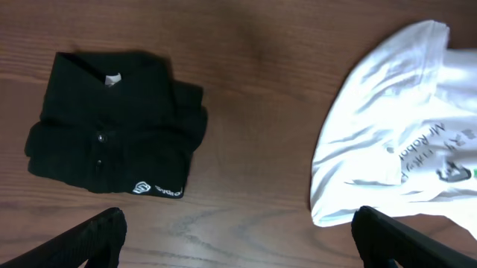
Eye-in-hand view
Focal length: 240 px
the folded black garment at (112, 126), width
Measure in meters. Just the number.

0.228

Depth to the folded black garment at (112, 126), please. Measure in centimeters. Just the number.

33.3

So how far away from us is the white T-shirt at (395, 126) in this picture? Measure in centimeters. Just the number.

41.7

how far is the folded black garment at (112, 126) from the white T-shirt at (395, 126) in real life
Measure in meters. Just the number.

0.453

